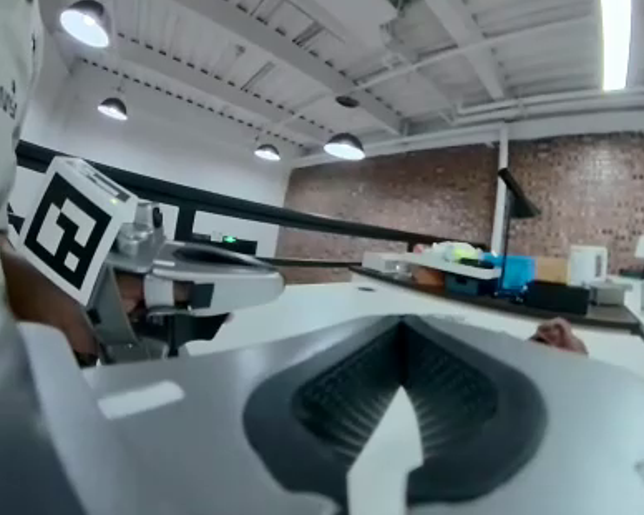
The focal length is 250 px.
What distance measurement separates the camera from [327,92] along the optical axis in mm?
3248

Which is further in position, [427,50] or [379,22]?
[427,50]

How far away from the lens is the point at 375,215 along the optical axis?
13.752 feet

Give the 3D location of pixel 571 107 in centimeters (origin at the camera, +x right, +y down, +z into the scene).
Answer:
(256.6, -149.6, 143.7)

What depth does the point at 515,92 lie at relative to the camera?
6.424ft

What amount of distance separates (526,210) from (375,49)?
2553mm

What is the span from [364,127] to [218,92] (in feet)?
8.697

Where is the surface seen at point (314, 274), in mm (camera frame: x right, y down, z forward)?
(-144, 330, 4948)

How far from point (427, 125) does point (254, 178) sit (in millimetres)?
4083

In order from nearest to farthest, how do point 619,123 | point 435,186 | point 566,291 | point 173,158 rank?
1. point 566,291
2. point 619,123
3. point 435,186
4. point 173,158

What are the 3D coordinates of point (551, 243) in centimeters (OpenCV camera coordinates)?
(240.4, -2.0, 196.2)

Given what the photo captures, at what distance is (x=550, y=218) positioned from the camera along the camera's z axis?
1958 millimetres

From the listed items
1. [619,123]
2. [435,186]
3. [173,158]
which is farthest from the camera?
[173,158]

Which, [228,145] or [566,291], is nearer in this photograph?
[566,291]

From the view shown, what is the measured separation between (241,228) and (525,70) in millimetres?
6362

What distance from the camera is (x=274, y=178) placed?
600.9 cm

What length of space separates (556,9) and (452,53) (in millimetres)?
1041

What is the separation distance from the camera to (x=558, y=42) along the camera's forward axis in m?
1.029

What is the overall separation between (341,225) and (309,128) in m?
4.087

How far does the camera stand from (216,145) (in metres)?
5.173

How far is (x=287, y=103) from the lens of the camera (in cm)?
401.8

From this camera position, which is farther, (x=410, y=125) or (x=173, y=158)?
(x=173, y=158)

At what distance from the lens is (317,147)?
5.569 meters
